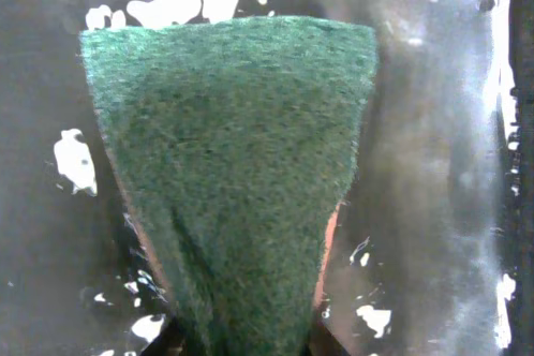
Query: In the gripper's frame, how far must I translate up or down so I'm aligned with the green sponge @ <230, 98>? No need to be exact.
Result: Up: 6 centimetres.
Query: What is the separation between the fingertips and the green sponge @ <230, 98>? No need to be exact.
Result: About 6 centimetres.
